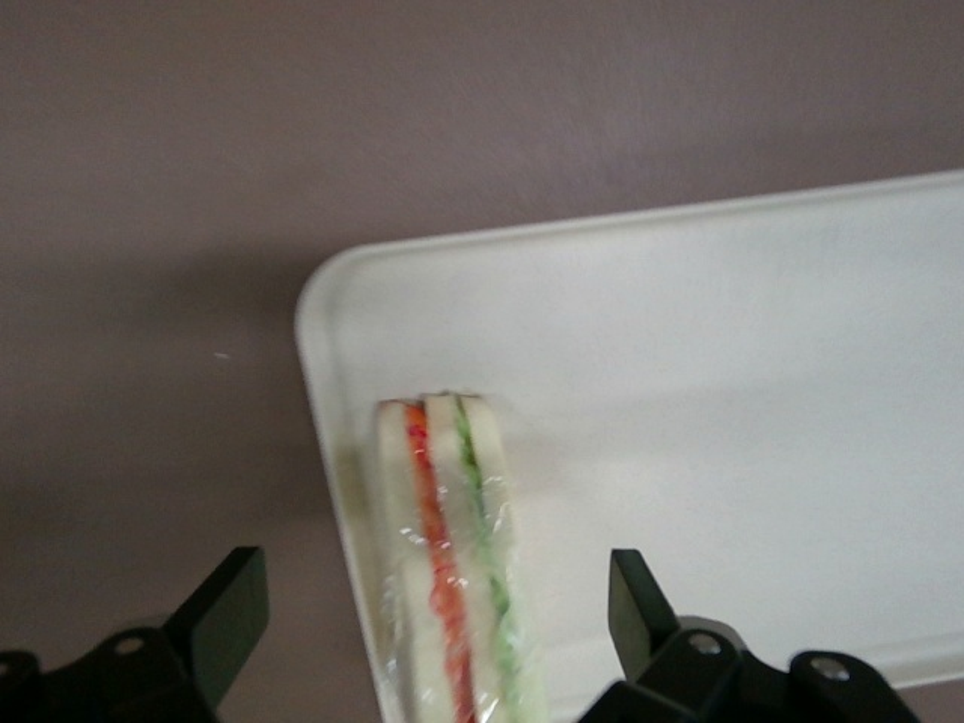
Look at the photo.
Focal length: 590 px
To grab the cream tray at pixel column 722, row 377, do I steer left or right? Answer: right
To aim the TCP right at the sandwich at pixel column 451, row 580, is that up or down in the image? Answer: down
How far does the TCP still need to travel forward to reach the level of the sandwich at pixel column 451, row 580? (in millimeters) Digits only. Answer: 46
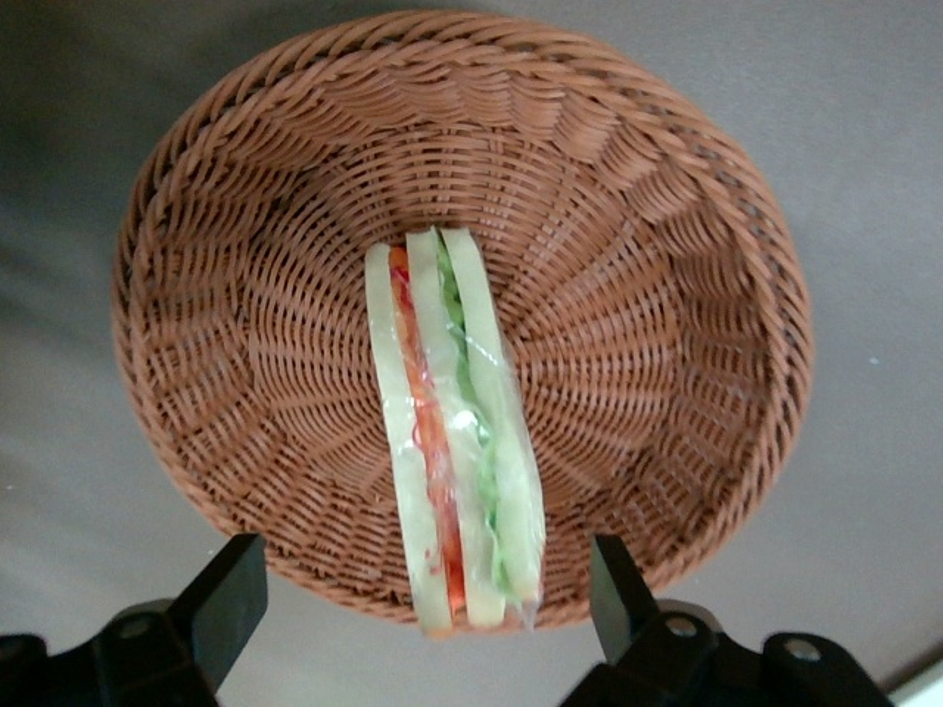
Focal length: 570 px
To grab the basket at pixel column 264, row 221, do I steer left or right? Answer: left
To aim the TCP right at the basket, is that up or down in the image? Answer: up
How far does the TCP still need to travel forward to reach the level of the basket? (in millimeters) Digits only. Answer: 114
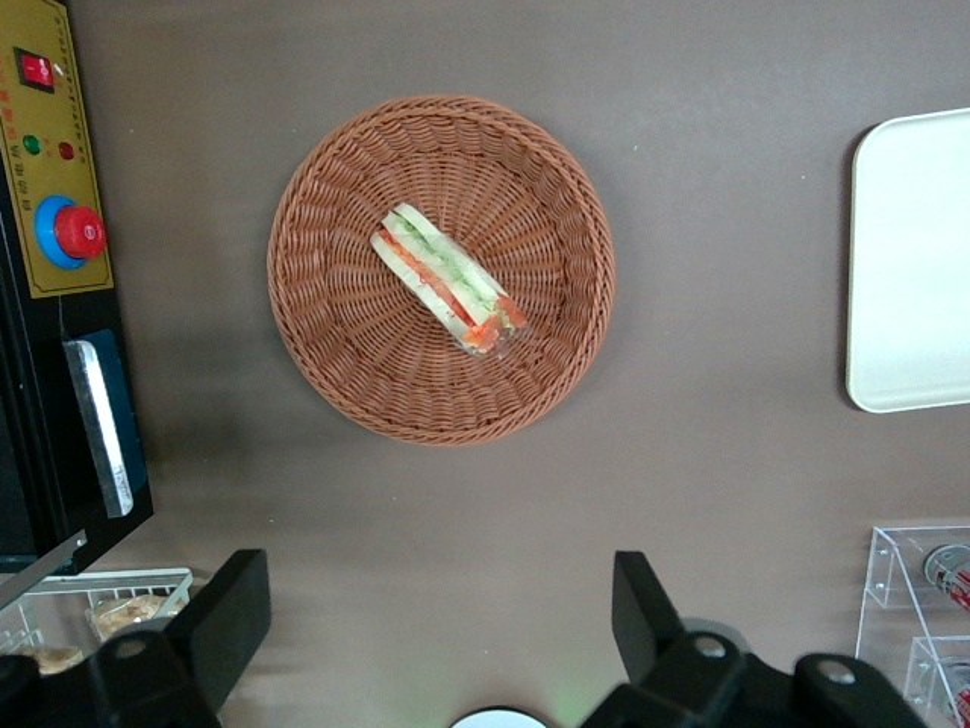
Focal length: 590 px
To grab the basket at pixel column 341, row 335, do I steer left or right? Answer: left
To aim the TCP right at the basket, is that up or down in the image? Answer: up
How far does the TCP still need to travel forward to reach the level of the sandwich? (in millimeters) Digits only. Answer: 299
